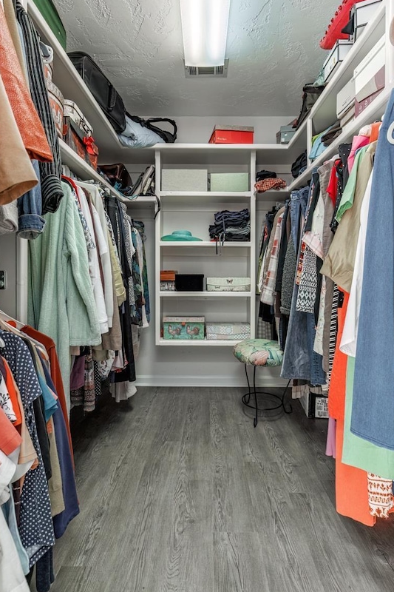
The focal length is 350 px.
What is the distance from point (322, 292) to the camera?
1489 millimetres

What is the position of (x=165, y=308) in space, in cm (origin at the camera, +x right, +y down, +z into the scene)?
(-29, 12, 336)

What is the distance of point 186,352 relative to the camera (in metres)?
3.42

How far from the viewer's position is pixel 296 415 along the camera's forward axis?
268cm

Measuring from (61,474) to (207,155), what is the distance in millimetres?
2667

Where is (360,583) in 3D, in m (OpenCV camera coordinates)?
(0.55, 0.96, 1.22)

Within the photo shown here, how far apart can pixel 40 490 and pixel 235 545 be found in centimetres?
82

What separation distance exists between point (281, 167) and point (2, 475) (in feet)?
10.7

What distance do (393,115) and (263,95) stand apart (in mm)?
2208

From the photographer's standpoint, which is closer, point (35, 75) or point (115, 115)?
point (35, 75)

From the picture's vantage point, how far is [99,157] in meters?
3.18

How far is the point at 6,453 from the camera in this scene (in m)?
0.80

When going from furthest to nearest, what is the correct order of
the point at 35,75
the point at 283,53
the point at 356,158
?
the point at 283,53 → the point at 356,158 → the point at 35,75

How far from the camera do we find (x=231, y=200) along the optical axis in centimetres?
316

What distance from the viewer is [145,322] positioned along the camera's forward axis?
288 centimetres

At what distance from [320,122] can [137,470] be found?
2353 mm

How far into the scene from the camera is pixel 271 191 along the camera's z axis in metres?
2.92

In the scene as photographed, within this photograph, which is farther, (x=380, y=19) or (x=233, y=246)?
(x=233, y=246)

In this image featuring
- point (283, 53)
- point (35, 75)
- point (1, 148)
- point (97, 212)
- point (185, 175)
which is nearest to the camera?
point (1, 148)

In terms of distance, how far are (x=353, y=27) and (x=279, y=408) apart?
247 centimetres

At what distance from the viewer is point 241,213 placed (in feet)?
9.87

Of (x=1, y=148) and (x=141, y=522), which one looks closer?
(x=1, y=148)

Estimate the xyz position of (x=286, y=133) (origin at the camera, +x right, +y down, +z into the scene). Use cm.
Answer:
(73, -133, 280)
